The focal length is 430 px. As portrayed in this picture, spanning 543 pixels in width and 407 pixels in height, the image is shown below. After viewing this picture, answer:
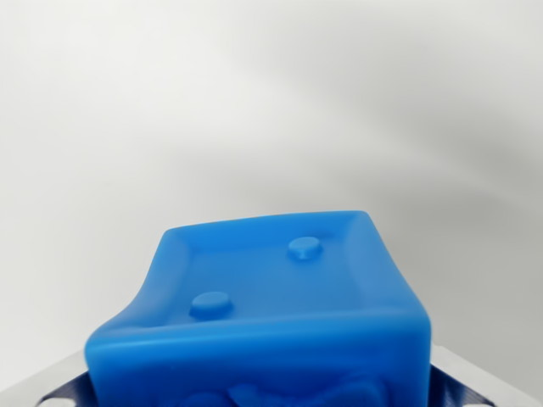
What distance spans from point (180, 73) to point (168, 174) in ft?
0.20

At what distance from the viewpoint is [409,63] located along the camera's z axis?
0.25 meters

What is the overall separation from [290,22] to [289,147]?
70 mm

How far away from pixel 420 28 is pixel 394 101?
41 mm

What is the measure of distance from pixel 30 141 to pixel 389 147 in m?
0.22

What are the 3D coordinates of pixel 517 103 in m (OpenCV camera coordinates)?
(0.140, -0.060, 0.254)

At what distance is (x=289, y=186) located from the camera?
0.27m

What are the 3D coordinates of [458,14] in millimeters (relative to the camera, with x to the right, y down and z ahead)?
(100, -106, 241)

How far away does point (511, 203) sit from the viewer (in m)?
0.27

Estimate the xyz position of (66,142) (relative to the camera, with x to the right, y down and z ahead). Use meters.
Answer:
(-0.128, -0.037, 0.261)

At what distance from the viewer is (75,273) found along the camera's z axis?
11.23 inches

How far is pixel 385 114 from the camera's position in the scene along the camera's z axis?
0.26 m

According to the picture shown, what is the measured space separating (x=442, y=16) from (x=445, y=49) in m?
0.02

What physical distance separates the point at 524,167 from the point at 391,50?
11.0 centimetres

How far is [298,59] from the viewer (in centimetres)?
24.8

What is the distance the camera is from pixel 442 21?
24.2 cm

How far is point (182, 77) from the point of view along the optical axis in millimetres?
251

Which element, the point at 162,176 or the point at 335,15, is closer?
the point at 335,15

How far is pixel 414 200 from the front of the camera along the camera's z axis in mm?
271
